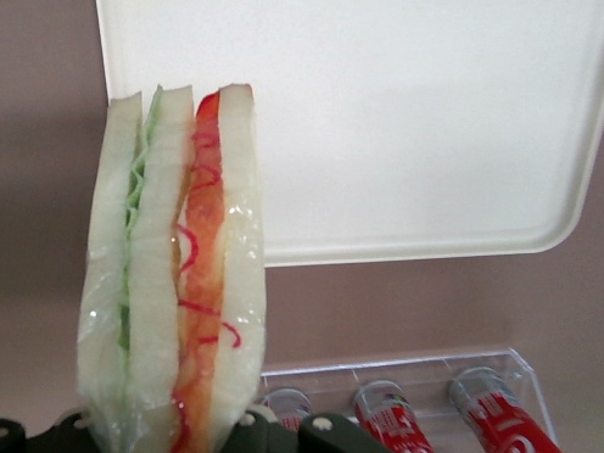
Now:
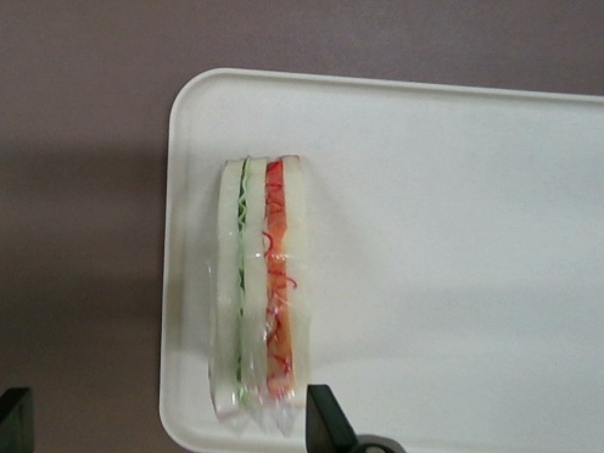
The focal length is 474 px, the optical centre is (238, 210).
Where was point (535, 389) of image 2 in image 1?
[440, 180]
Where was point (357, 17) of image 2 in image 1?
out of view
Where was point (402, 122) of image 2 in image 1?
out of view
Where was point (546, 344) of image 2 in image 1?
[445, 139]
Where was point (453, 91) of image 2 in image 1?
out of view
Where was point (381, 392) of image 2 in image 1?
[314, 201]
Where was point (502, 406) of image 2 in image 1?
[415, 198]
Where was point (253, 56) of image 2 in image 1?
out of view
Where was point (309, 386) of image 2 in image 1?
on the gripper
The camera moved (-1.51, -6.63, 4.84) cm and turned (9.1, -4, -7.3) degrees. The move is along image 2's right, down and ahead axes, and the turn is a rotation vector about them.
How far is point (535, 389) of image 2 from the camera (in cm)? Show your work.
In image 1: (440, 180)
Lens distortion: small
Corrected for the turn = (440, 180) rotated by (-9.1, 4, 7.3) degrees = (479, 285)
Disparity in y = 285 - 389 = -104 px
Pixels from centre = 285 - 210 = 75 px
Depth = (focal length * move down - pixels from centre * move ahead) / disparity = (474 * (-6.63) - 75 * 4.84) / (-104) = (-3142.62 - 363) / (-104) = -3505.62 / (-104) = 33.7 cm
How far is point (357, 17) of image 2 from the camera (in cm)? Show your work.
In image 1: out of view, so can't triangulate
Depth ≈ 28.5 cm
